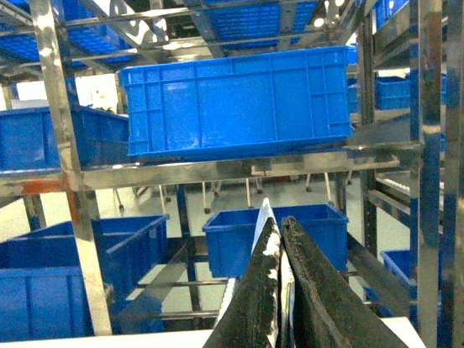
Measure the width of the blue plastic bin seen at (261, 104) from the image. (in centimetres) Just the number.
18.1
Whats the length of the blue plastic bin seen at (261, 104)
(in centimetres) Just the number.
39.6
